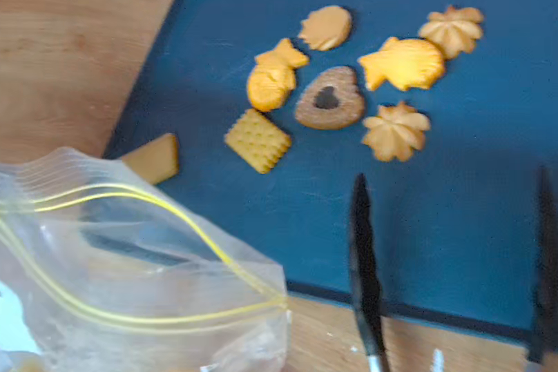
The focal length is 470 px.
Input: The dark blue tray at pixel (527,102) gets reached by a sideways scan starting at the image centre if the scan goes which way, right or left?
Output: Right.
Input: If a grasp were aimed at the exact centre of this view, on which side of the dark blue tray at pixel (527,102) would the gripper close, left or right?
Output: Left.
